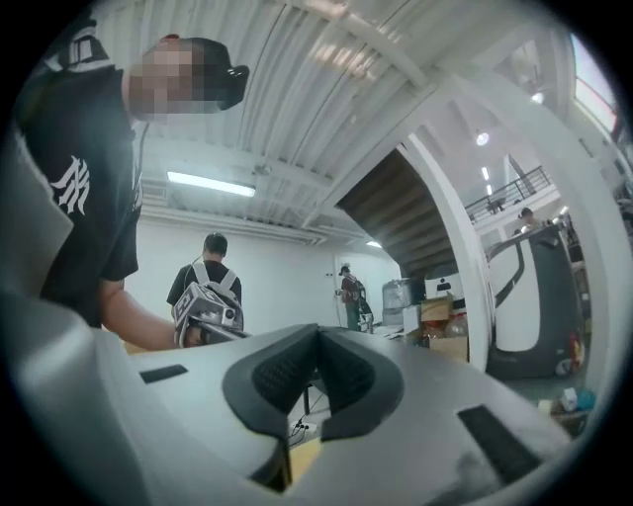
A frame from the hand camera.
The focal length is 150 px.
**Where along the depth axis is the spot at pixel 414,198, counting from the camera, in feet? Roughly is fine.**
6ft

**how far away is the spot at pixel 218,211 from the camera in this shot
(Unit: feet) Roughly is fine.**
9ft

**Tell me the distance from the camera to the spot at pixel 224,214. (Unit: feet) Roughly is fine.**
9ft

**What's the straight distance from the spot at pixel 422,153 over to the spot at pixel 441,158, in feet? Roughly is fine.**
10ft

